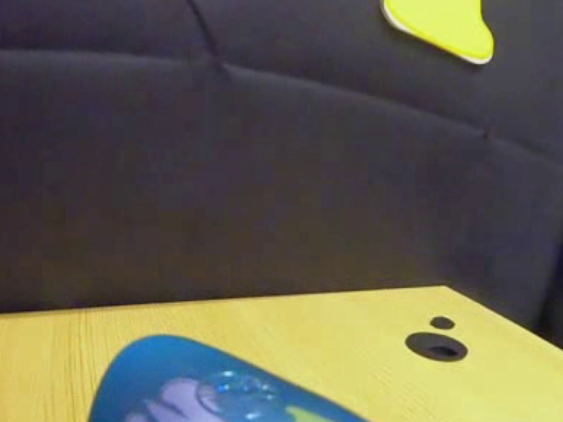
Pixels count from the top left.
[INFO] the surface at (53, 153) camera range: 31.1 centimeters
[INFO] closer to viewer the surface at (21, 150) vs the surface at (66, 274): the surface at (21, 150)
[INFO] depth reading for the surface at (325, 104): 38.4 centimeters
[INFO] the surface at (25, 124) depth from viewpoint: 29.4 centimeters
